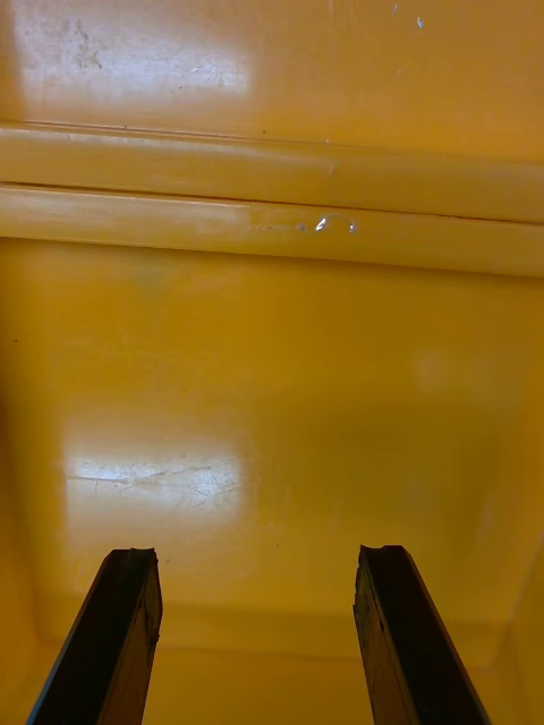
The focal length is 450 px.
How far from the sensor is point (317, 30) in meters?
0.166

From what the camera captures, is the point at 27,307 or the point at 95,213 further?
the point at 27,307

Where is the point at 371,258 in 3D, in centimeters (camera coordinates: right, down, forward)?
(3.3, -2.8, 13.2)

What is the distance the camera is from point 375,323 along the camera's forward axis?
20.6cm

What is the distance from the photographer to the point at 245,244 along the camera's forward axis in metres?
0.133

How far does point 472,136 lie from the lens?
0.178 m

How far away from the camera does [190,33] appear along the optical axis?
167 millimetres

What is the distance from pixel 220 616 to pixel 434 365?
0.662ft

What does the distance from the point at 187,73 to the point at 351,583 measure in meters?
0.275

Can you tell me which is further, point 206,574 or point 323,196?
point 206,574

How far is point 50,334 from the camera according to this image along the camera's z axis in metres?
0.211

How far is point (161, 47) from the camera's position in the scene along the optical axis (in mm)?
169

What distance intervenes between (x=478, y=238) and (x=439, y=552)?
198 millimetres

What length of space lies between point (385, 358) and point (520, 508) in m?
0.121

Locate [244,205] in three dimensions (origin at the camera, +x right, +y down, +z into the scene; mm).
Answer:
(-5, -42, 128)

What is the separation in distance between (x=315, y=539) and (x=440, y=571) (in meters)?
0.078

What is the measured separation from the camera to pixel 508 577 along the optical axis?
0.260m

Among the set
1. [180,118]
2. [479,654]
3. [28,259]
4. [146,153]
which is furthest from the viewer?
[479,654]

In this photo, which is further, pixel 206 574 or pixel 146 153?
pixel 206 574

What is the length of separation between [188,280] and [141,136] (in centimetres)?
8.1

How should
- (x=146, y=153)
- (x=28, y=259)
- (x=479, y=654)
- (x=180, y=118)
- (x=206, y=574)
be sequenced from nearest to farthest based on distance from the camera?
(x=146, y=153) < (x=180, y=118) < (x=28, y=259) < (x=206, y=574) < (x=479, y=654)

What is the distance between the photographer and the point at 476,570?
0.259 meters

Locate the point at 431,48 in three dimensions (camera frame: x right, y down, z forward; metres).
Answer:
(0.065, -0.115, 0.167)
